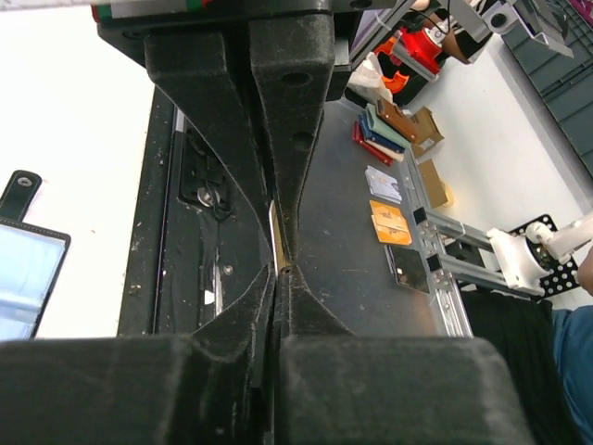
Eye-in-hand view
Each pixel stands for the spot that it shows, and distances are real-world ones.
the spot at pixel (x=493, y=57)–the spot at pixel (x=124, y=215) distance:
283.9 centimeters
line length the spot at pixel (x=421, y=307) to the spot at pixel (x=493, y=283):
28.3 centimeters
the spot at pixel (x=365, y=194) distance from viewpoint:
69.4 centimeters
